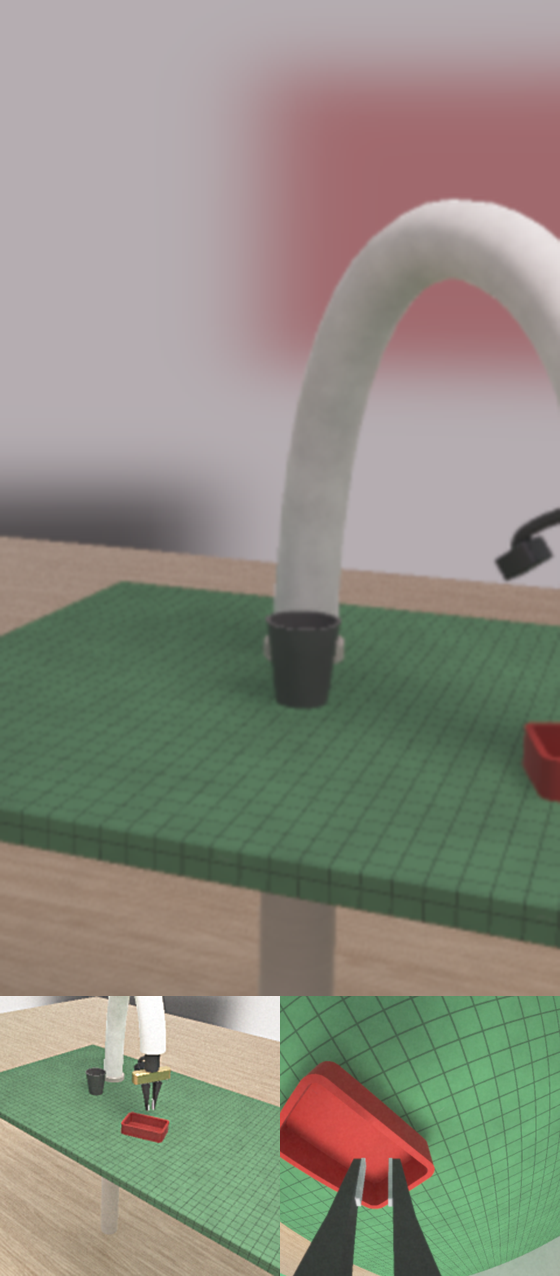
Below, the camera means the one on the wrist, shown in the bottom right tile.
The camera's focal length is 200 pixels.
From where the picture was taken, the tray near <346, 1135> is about 0.18 m away.
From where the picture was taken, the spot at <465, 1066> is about 0.16 m away.
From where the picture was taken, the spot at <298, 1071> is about 0.14 m away.
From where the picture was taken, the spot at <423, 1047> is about 0.14 m away.
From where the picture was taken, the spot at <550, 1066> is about 0.17 m away.
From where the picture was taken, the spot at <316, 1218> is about 0.26 m away.
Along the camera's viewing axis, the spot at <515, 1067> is 0.16 m out.
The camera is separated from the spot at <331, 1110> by 0.16 m.
